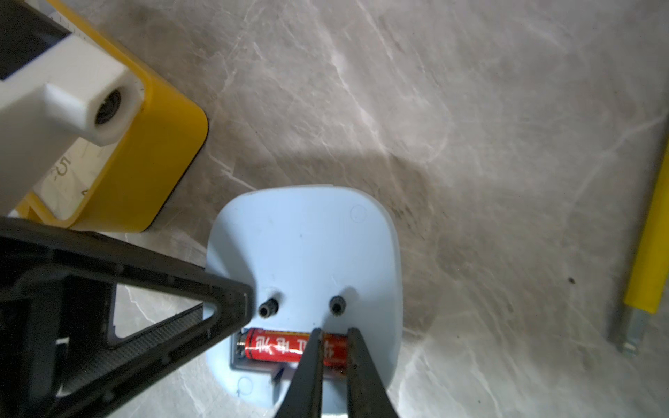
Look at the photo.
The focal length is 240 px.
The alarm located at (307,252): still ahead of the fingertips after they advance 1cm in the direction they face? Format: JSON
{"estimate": true}
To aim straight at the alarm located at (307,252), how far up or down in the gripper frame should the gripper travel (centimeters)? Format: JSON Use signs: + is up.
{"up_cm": 3}
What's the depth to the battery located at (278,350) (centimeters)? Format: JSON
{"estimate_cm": 10}
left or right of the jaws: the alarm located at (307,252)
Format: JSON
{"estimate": "left"}
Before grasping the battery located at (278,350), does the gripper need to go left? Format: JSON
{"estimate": true}
